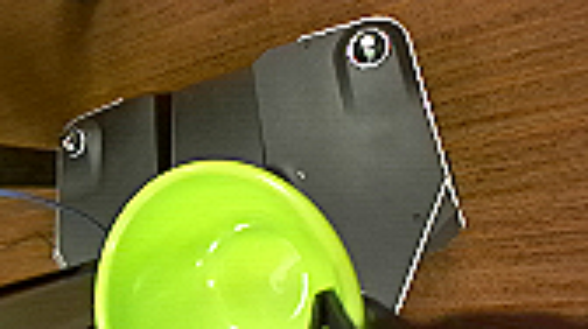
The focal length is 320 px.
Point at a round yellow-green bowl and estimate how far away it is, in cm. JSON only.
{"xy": [229, 253], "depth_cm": 16.7}
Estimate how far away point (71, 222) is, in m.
0.574
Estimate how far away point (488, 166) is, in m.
0.567
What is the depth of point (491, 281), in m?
0.594
